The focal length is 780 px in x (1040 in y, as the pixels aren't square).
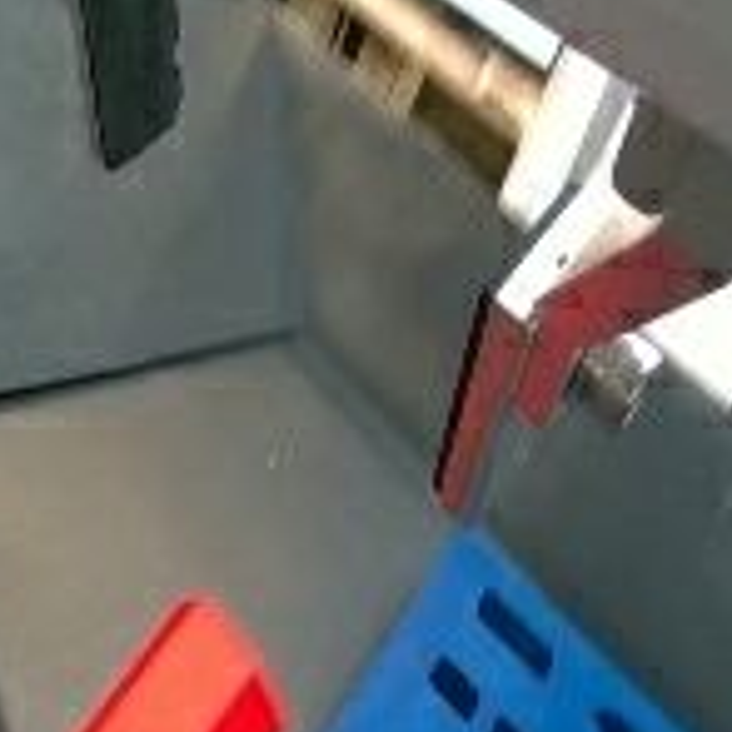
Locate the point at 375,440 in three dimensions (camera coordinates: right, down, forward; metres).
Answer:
(0.006, 0.042, 0.589)

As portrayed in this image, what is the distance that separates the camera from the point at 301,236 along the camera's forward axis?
0.646 m

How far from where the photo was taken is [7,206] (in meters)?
0.412

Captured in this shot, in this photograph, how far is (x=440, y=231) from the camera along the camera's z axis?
603 millimetres

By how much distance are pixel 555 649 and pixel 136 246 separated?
1.019 ft

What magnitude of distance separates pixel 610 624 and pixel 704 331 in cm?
17.8

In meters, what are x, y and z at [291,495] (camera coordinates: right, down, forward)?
(-0.047, 0.061, 0.487)

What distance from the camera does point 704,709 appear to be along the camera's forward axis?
52.6 centimetres

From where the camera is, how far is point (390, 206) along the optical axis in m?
0.618

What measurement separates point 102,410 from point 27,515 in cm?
9.1

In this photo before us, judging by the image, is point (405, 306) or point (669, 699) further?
point (405, 306)

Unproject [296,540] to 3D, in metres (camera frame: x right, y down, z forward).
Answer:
(-0.042, 0.078, 0.461)

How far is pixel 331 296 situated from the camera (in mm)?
635

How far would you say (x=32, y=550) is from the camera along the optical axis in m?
0.345

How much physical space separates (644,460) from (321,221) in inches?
10.85

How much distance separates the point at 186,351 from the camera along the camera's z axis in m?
0.524

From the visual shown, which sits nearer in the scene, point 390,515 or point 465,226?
point 390,515

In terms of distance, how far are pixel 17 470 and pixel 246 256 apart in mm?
254

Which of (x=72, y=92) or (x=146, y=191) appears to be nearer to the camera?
(x=72, y=92)

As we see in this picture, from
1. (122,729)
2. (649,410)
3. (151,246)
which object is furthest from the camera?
(649,410)

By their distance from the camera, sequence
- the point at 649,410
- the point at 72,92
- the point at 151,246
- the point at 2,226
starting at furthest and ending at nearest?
the point at 649,410, the point at 151,246, the point at 72,92, the point at 2,226

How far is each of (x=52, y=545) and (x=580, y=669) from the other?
0.281 metres

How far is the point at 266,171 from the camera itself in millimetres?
623
